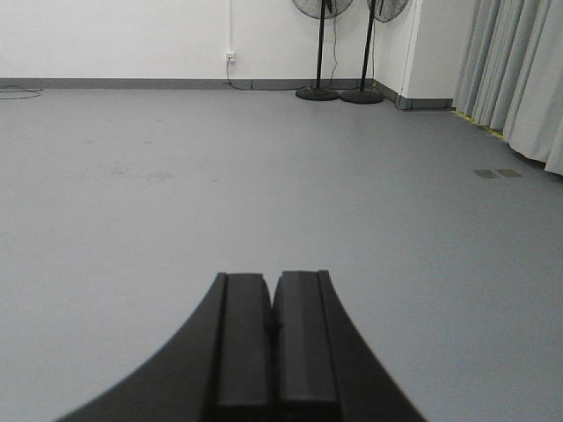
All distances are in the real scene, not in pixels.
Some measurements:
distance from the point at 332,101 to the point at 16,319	2.93 m
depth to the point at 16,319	1.32 m
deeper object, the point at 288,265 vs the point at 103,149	the point at 103,149
